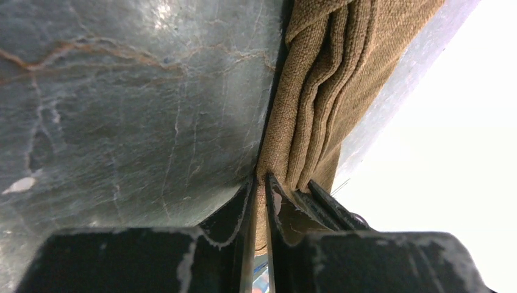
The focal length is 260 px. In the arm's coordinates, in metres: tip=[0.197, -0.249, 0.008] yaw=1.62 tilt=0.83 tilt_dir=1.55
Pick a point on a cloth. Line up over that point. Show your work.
Cloth: pixel (349, 36)
Where the gripper would land: (253, 175)
Gap right in the picture ≈ 0.030 m
Gap up in the picture ≈ 0.081 m
Picture right, in the arm's axes = (cos(yaw), sin(yaw)) = (cos(1.62), sin(1.62)) = (-0.049, 0.999)
Picture up, in the arm's axes = (-sin(yaw), cos(yaw)) = (-0.999, -0.049)
Move = gap right · picture right + gap up · picture up = 0.030 · (-0.049, 0.999) + 0.081 · (-0.999, -0.049) = (-0.082, 0.026) m
Goal = tip + move = (0.197, -0.249) + (-0.082, 0.026) = (0.115, -0.223) m
Length of the move = √((-0.082)² + 0.026²) = 0.086 m
Lined up to begin with (within 0.02 m)? 0.086 ≥ 0.02, so no
